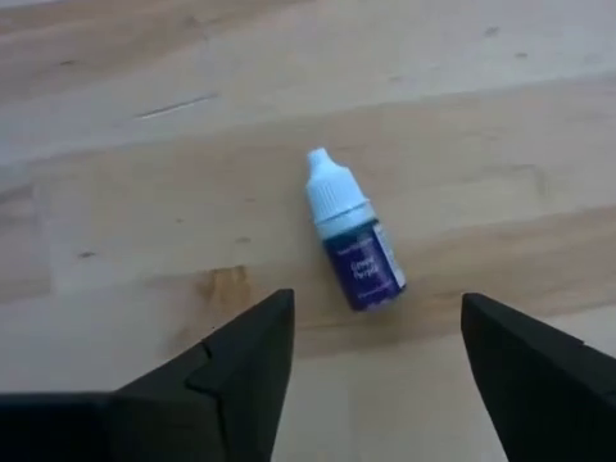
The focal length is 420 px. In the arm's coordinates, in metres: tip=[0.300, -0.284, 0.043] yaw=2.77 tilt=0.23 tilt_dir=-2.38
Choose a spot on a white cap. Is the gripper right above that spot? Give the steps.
White cap: pixel (333, 190)
Where the gripper would land: (373, 296)
Error right in the image ≈ -0.011 m
Error up in the image ≈ 0.031 m
Image right, in the arm's axes = (cos(yaw), sin(yaw)) = (cos(2.77), sin(2.77)) = (-0.932, 0.363)
Image up, in the arm's axes = (-sin(yaw), cos(yaw)) = (-0.363, -0.932)
Move = error right × image right + error up × image up = -0.011 × (-0.932, 0.363) + 0.031 × (-0.363, -0.932) = (-0.001, -0.033) m
Goal = tip + move = (0.300, -0.284) + (-0.001, -0.033) = (0.299, -0.317) m
Distance to move = √((-0.001)² + (-0.033)²) = 0.033 m
Lined up (within 0.02 m)? 0.033 ≥ 0.02, so no
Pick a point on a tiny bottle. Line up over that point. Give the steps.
Tiny bottle: pixel (350, 230)
Where the gripper would land: (373, 296)
Error right in the image ≈ -0.006 m
Error up in the image ≈ 0.019 m
Image right, in the arm's axes = (cos(yaw), sin(yaw)) = (cos(2.77), sin(2.77)) = (-0.932, 0.363)
Image up, in the arm's axes = (-sin(yaw), cos(yaw)) = (-0.363, -0.932)
Move = error right × image right + error up × image up = -0.006 × (-0.932, 0.363) + 0.019 × (-0.363, -0.932) = (-0.001, -0.020) m
Goal = tip + move = (0.300, -0.284) + (-0.001, -0.020) = (0.299, -0.304) m
Distance to move = √((-0.001)² + (-0.020)²) = 0.02002 m
Lined up before the move (within 0.02 m)? 0.02002 ≥ 0.02, so no
